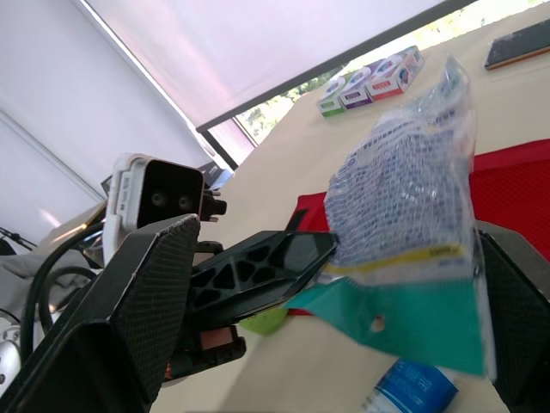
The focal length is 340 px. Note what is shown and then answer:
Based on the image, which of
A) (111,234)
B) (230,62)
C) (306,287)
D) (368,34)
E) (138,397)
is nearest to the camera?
(138,397)

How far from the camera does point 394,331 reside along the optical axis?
0.096m

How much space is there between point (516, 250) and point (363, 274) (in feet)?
0.147

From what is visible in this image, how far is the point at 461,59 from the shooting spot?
0.484 meters

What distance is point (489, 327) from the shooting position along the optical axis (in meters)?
0.073

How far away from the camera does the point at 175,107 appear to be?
141.0 cm

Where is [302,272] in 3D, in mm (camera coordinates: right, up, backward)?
(10, -24, -123)

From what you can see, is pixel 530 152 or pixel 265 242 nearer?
pixel 265 242

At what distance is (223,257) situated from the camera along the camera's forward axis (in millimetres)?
141

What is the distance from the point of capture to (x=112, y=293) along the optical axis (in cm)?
6.1

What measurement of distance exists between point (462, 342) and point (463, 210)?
0.030 m

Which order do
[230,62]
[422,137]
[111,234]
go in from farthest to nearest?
[230,62]
[111,234]
[422,137]

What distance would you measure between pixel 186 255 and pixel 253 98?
1038 millimetres

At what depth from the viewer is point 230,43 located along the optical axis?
98.1 cm

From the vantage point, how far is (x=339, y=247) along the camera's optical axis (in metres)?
0.116

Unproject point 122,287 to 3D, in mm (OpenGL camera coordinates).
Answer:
(-29, -15, -62)

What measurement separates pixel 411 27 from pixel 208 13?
58.5cm

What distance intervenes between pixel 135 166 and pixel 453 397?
224 millimetres

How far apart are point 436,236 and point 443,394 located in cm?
16.2

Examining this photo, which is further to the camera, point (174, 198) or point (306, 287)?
point (174, 198)

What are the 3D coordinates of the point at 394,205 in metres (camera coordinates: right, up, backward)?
(0.032, 0.001, -0.092)

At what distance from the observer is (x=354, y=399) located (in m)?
0.232

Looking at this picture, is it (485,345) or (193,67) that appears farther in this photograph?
(193,67)
